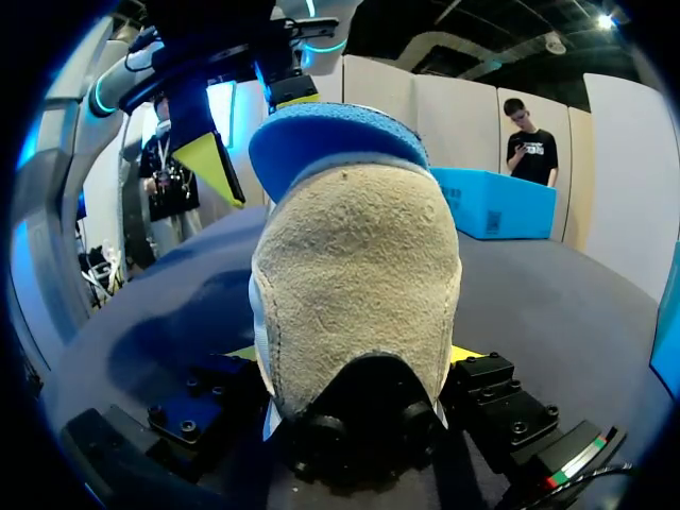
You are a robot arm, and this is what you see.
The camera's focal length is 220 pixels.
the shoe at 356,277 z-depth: 6.1 cm
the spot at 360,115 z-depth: 6.1 cm
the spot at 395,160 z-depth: 6.6 cm
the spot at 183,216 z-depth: 117.2 cm
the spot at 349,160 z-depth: 6.5 cm
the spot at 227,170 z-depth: 7.8 cm
